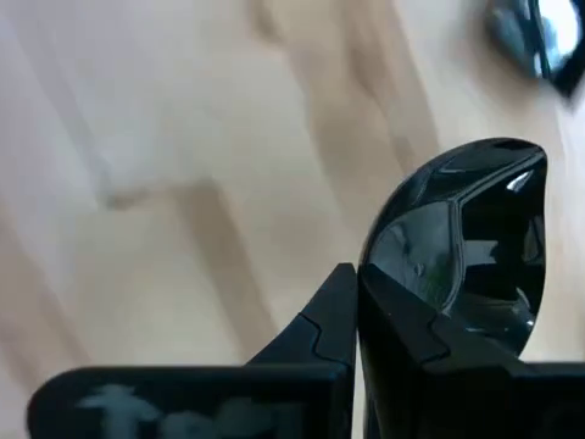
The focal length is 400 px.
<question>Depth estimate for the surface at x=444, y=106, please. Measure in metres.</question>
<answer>0.182 m.</answer>
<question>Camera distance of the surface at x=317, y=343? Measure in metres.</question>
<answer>0.064 m.</answer>
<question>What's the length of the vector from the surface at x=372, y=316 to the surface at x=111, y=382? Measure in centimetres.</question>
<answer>5.7 cm.</answer>
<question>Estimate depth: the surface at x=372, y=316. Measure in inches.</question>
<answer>3.3 in.</answer>
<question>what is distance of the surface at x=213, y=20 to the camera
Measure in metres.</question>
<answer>0.158 m.</answer>
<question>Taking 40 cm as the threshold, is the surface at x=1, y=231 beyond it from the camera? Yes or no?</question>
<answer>No.</answer>
